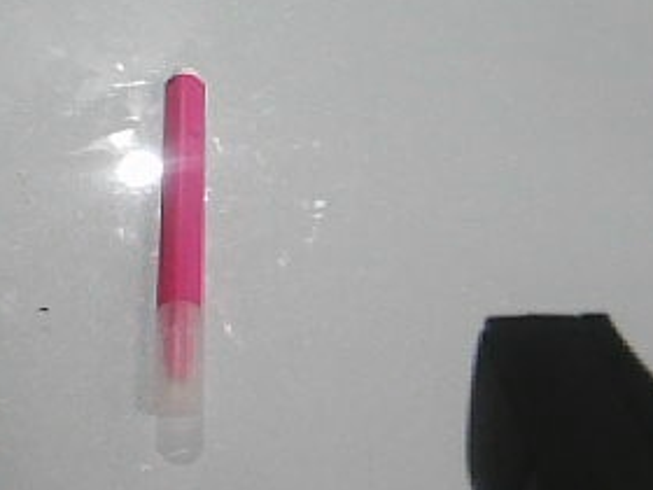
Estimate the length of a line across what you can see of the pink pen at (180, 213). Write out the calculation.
Actual size ≈ 14.3 cm
Edges: (177, 458), (183, 71)
Apparent size = sqrt((183 - 177)^2 + (458 - 71)^2) = 387 px
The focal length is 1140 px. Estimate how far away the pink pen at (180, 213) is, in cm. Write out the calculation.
Depth = focal length * actual size / apparent size = 1140 * 14.3 / 387 = 42.1 cm
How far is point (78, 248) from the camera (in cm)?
40.7
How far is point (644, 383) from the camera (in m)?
0.10
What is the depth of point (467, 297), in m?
0.40
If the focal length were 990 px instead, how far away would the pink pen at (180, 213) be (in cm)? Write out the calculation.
Depth = focal length * actual size / apparent size = 990 * 14.3 / 387 = 36.6 cm
